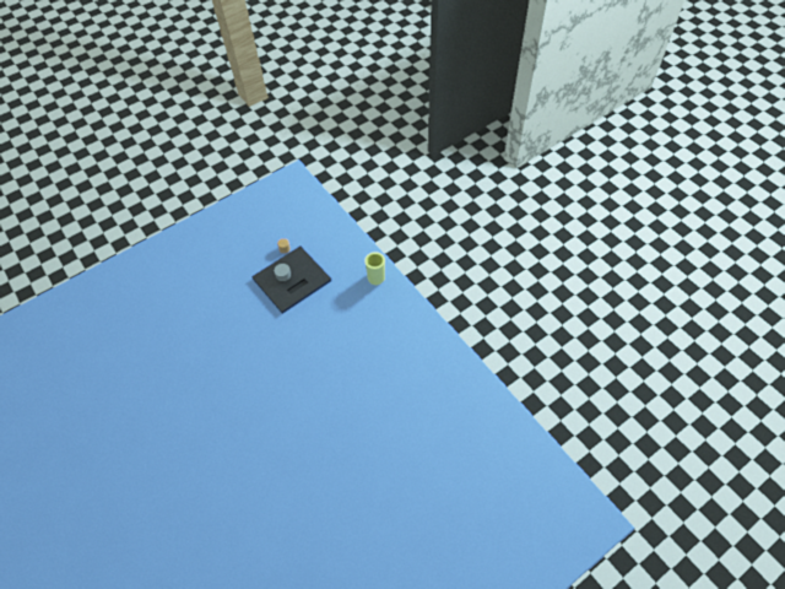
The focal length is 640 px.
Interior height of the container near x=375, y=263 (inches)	2.0 in
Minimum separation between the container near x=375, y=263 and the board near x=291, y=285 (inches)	2.5 in
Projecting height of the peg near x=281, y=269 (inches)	0.6 in
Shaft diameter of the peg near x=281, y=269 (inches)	1.1 in
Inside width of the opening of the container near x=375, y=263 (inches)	1.1 in
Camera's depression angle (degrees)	57 deg
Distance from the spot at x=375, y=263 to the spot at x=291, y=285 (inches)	6.2 in
